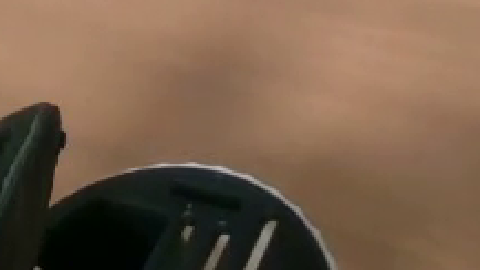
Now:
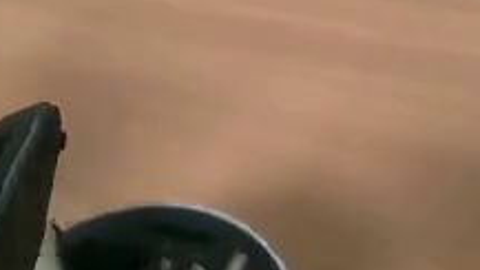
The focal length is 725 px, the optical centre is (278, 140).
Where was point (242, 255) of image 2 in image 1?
[272, 223]
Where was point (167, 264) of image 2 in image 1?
[188, 231]
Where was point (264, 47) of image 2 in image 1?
[286, 0]
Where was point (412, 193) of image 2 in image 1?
[443, 158]
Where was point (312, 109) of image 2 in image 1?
[337, 67]
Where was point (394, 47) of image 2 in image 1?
[425, 3]
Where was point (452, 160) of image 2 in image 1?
out of view
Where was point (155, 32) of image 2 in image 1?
out of view
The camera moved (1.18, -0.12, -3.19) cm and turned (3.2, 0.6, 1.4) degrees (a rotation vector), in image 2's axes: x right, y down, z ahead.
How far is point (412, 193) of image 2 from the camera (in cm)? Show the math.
Match in image 1: (443, 158)
Lens distortion: small
With the camera's turn undone = (443, 158) rotated by (-3.2, -0.6, -1.4) degrees = (436, 195)
Disparity in x = 436 - 412 = 24 px
Pixels from centre = 436 - 278 = 158 px
Depth = (focal length * move right - pixels from centre * move ahead) / disparity = (725 * 1.18 - 158 * (-3.19)) / 24 = (855.5 - (-504.02)) / 24 = 1359.52 / 24 = 56.6 cm
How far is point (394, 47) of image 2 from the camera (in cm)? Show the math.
Match in image 1: (425, 3)
Lens distortion: small
With the camera's turn undone = (425, 3) rotated by (-3.2, -0.6, -1.4) degrees = (413, 41)
Disparity in x = 413 - 394 = 19 px
Pixels from centre = 413 - 278 = 135 px
Depth = (focal length * move right - pixels from centre * move ahead) / disparity = (725 * 1.18 - 135 * (-3.19)) / 19 = (855.5 - (-430.65)) / 19 = 1286.15 / 19 = 67.7 cm
